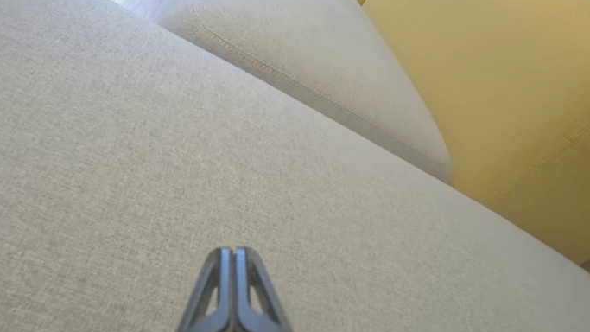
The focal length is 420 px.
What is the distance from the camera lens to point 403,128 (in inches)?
30.01

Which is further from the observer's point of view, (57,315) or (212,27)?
(212,27)

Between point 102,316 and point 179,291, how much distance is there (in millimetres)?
40

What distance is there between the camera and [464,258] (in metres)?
0.394

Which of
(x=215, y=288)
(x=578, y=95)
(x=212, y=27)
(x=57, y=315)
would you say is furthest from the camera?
(x=578, y=95)

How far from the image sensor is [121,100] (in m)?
0.279

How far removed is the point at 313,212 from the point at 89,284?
0.172 m

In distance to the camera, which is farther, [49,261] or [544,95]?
[544,95]

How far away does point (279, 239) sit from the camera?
10.41 inches

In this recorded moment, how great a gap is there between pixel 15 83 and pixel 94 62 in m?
0.071

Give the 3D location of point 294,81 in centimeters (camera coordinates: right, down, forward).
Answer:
(-0.3, -12.4, 65.8)

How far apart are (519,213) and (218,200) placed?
0.694m

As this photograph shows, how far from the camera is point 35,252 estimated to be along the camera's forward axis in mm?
168

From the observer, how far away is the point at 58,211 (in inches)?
7.40

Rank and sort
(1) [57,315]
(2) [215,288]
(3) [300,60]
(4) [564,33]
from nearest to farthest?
(2) [215,288]
(1) [57,315]
(3) [300,60]
(4) [564,33]

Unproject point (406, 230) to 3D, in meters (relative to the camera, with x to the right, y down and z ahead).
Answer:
(0.093, 0.055, 0.369)

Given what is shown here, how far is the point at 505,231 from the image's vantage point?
0.536m

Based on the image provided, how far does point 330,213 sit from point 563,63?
666 mm

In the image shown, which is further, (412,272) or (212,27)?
(212,27)

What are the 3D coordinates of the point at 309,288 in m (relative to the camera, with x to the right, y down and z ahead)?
(0.009, 0.073, 0.248)

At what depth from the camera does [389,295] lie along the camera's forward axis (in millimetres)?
288

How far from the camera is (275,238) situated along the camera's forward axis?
0.263 metres

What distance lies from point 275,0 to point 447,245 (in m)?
0.589
